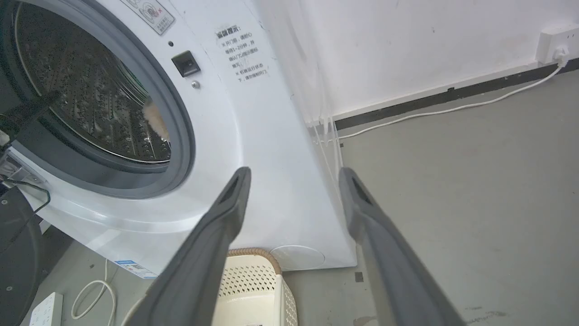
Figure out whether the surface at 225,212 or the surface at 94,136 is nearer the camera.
The closer one is the surface at 225,212.
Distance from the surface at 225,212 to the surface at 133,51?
I get 0.234 m.
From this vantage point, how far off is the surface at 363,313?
Close to 0.416 m.
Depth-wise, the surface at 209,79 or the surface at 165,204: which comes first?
The surface at 209,79 is closer to the camera.
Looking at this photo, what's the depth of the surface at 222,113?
It's 0.261 m away.
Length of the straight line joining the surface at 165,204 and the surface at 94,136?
roughly 0.221 m
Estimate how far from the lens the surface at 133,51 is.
I'd estimate 0.223 m.
